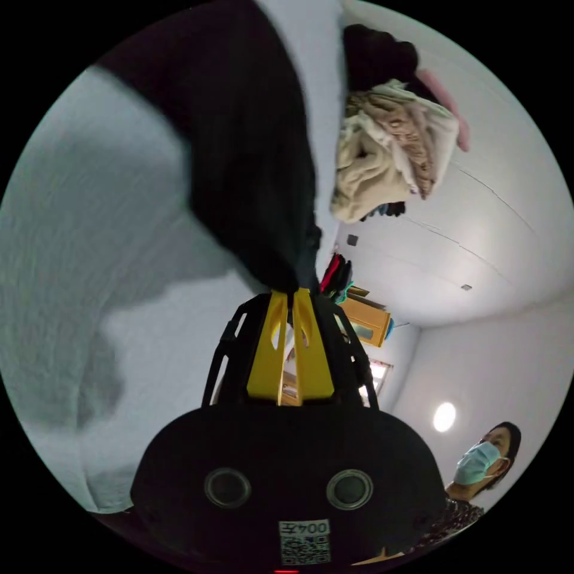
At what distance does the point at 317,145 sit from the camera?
0.267 meters

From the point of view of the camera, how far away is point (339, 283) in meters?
1.672

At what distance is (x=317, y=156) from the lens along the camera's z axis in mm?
294

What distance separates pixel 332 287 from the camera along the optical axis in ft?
5.581
